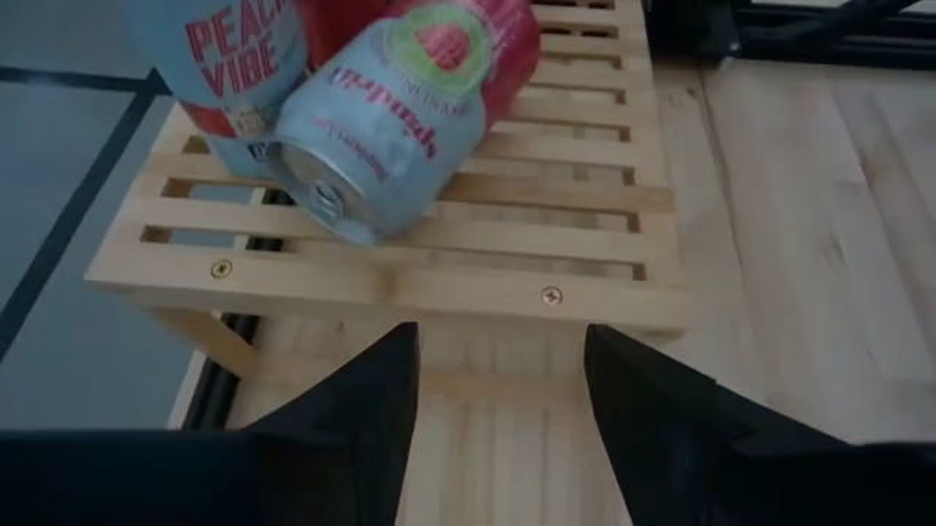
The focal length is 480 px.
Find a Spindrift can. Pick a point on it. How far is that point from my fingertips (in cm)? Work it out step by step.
Where the fingertips would meet: at (515, 350), depth ≈ 11.0 cm
Spindrift can: at (388, 117), depth ≈ 15.7 cm
Forward = object depth − fingertip depth = 15.7 − 11.0 = 4.7 cm
Right of the fingertips ≈ -3.8 cm
Down from the fingertips ≈ -6.9 cm
Total distance = √(forward² + right² + down²) = √(4.7² + (-3.8)² + (-6.9)²) = 9.2 cm
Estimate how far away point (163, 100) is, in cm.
167.5
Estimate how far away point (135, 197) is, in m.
0.22
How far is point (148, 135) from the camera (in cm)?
159.7
